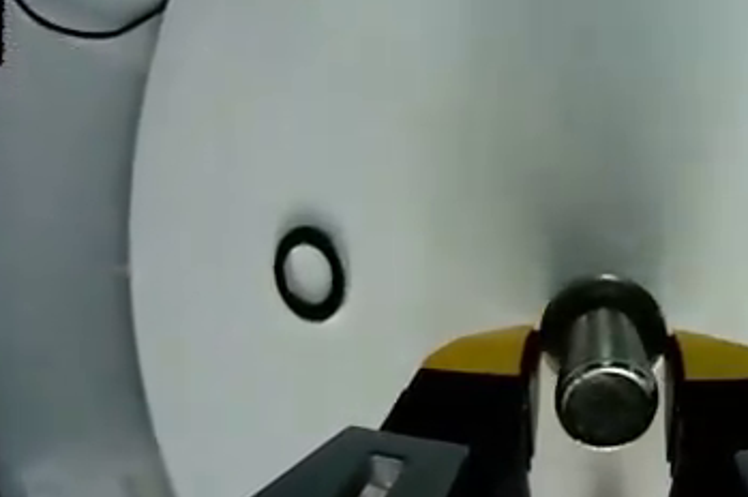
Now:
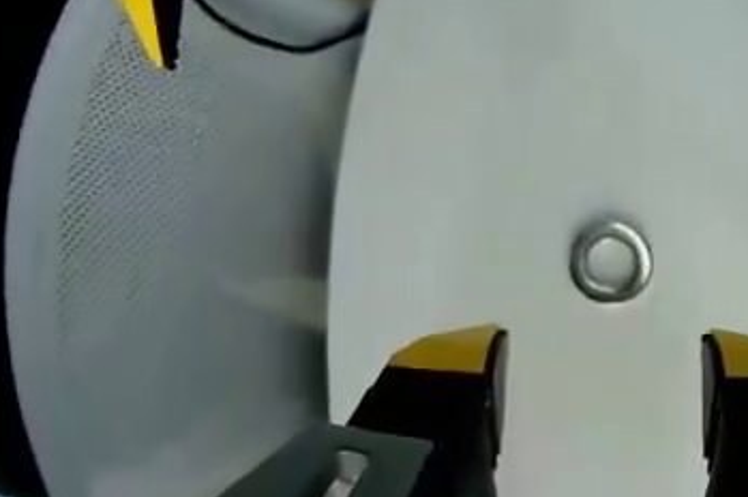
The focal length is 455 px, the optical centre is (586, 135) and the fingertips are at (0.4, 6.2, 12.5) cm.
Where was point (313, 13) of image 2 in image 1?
out of view
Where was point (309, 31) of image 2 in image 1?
[119, 14]
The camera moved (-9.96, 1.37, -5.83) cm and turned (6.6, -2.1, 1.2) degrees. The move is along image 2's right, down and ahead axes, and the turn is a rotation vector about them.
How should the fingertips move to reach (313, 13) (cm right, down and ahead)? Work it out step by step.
Match in image 1: out of view, so can't triangulate
Depth by eye ≈ 21.6 cm
Right of the camera ≈ -15.3 cm
Down from the camera ≈ -6.8 cm
From the fingertips = (right, down, depth) - fingertips = (-15.3, -6.8, 21.6) - (0.4, 6.2, 12.5) = (-15.7, -13.0, 9.1) cm
Would closing now pinch that exact spot? no
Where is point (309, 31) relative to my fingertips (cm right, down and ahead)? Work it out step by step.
Match in image 1: (119, 14)
Lens distortion: too large to triangulate
Depth by eye ≈ 21.5 cm
Right of the camera ≈ -15.4 cm
Down from the camera ≈ -5.8 cm
From the fingertips = (right, down, depth) - fingertips = (-15.4, -5.8, 21.5) - (0.4, 6.2, 12.5) = (-15.8, -12.0, 9.0) cm
Would closing now pinch that exact spot? no
